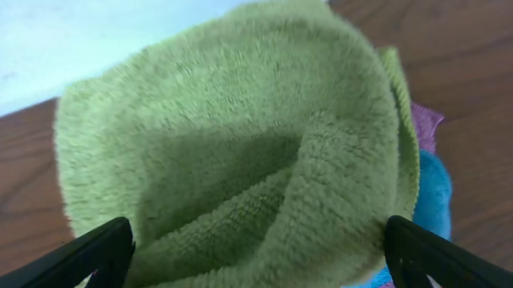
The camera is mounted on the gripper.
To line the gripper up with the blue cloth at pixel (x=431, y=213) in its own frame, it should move 0.099 m to the right and 0.024 m down.
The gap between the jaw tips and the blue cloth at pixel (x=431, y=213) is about 0.111 m.
